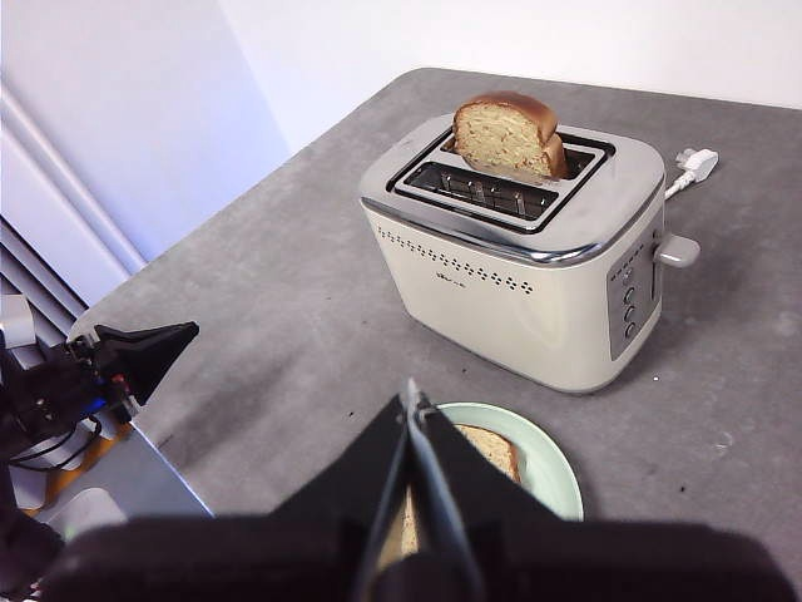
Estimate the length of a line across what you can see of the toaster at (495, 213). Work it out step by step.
Real size: about 28.5 cm
Edges: (383, 153), (660, 302)
Apparent size = sqrt((660 - 383)^2 + (302 - 153)^2) = 315 px
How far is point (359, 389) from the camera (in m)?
0.59
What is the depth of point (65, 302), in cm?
136.2
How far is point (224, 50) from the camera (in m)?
1.43
